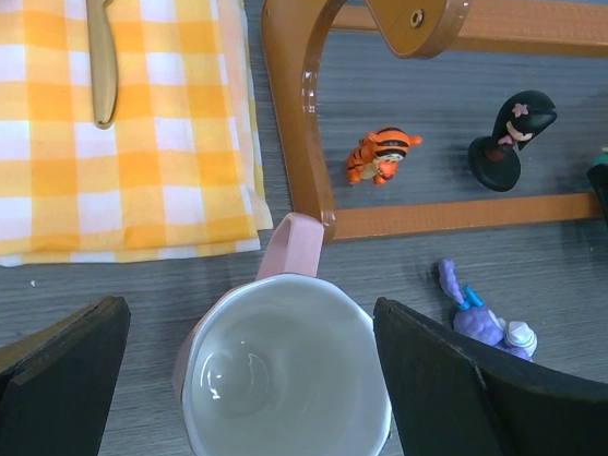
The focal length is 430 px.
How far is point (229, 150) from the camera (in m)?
0.29
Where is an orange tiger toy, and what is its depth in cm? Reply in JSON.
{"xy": [381, 155], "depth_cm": 25.4}
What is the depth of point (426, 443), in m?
0.11
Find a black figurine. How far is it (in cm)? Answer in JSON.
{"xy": [508, 139], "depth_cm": 30.4}
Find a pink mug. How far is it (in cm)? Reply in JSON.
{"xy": [286, 390], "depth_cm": 23.7}
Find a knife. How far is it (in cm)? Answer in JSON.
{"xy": [103, 57], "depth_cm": 28.3}
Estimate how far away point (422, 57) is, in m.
0.17
